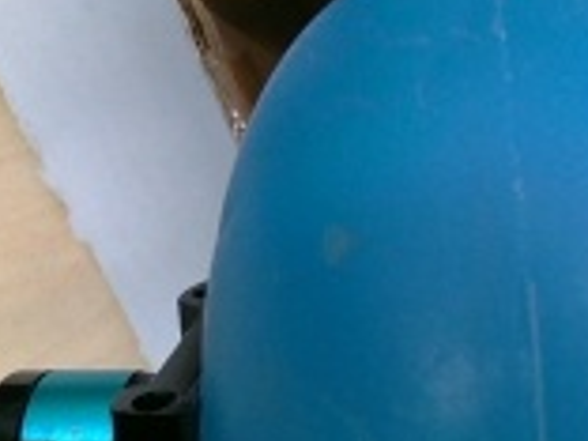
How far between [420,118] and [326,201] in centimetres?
1.2

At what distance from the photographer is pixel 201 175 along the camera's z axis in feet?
1.178

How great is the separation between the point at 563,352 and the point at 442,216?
16 mm

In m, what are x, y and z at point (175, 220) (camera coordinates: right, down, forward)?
(-0.049, 0.001, 0.366)

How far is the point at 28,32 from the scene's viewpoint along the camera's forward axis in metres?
0.355

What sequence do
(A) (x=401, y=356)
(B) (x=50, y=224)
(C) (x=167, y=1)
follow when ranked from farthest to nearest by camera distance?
(B) (x=50, y=224) > (C) (x=167, y=1) > (A) (x=401, y=356)

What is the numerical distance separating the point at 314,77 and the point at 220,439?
3.7 centimetres

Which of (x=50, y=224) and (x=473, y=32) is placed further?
(x=50, y=224)

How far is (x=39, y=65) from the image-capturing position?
0.358 metres

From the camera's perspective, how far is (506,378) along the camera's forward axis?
0.212ft

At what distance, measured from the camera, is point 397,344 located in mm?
68

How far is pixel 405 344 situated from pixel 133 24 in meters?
0.301

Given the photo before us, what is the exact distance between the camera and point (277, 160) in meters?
0.083

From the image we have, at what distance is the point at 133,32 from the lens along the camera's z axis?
13.71 inches

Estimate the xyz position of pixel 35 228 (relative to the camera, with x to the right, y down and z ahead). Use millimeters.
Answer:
(-110, 5, 378)

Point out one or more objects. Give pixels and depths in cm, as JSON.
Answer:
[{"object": "bottle", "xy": [525, 295], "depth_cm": 6.7}]

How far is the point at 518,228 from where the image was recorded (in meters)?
0.069

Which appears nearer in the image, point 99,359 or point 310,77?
point 310,77
